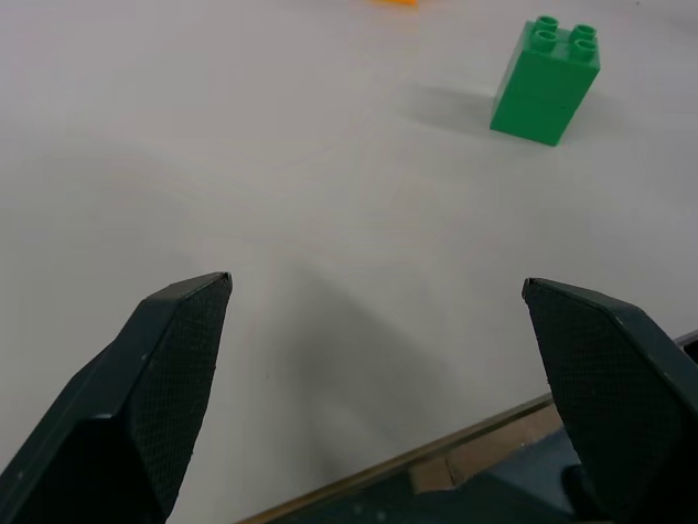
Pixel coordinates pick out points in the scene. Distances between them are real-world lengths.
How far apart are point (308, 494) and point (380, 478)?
0.73 inches

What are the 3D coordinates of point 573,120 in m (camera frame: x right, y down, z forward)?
(0.104, -0.066, 0.200)

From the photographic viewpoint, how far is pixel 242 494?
9.6cm

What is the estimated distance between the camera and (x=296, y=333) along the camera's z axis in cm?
12.5

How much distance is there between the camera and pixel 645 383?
2.48 inches

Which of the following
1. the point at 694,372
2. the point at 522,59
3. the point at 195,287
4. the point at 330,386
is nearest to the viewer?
the point at 694,372

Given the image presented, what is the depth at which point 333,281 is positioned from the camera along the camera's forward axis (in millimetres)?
138

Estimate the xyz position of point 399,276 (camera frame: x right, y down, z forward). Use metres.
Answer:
(0.016, 0.005, 0.141)

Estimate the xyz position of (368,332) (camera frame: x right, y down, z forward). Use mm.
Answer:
(6, 21, 128)

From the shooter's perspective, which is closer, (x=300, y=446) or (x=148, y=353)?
(x=148, y=353)

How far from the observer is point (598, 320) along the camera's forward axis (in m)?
0.075

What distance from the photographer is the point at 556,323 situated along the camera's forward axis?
0.087 meters

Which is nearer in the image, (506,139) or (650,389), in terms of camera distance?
(650,389)

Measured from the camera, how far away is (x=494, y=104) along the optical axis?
0.201 metres

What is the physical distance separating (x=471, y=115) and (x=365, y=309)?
0.383 ft

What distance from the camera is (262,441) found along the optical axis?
0.342 feet

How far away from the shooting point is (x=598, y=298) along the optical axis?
0.082m

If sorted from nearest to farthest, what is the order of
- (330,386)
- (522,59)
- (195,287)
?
(195,287), (330,386), (522,59)

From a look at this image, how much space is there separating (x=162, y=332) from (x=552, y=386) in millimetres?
75

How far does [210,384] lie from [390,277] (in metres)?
0.071

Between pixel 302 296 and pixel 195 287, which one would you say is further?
pixel 302 296

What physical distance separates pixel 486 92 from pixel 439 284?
4.77 inches

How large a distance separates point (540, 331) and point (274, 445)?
6.7cm
